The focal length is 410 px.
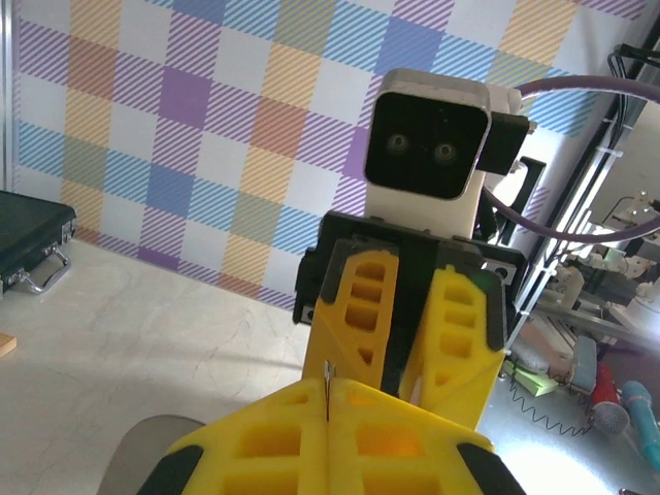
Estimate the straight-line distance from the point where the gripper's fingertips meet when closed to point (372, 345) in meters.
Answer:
0.036

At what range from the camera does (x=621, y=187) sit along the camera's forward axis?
11.382ft

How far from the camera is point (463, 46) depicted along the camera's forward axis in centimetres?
63.7

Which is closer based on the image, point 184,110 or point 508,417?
point 508,417

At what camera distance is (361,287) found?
147 mm

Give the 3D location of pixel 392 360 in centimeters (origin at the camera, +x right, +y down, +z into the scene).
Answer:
(3.2, 5.2, 18.9)

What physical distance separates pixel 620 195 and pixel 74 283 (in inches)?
164.00

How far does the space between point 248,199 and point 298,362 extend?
324 millimetres

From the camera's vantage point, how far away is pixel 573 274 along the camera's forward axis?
113.0 cm

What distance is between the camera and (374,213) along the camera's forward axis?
7.58 inches

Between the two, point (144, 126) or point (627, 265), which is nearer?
point (144, 126)

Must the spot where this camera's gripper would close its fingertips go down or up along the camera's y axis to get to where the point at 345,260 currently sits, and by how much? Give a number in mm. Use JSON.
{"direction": "up", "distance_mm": 31}

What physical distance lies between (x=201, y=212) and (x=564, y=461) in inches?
28.68

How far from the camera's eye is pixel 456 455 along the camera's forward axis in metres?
0.061

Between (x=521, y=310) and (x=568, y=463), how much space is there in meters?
0.255

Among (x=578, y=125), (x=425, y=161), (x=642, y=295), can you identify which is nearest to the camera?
(x=425, y=161)

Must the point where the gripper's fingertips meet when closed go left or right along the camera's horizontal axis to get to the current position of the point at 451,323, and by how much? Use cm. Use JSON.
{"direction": "right", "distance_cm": 4.4}

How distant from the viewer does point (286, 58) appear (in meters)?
0.675

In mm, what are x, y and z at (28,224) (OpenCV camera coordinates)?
(-458, -38, 620)

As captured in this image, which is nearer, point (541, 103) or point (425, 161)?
point (425, 161)

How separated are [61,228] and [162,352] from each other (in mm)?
310

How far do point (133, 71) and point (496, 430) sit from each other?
2.767 feet

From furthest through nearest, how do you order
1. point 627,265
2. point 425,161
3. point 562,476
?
point 627,265, point 562,476, point 425,161

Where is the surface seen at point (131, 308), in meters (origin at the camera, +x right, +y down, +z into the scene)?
(-0.293, 0.091, 0.614)

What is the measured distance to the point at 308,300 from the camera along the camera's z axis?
7.69 inches

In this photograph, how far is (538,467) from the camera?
55.6cm

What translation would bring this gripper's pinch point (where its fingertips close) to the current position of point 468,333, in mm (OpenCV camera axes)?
(47, -7, 42)
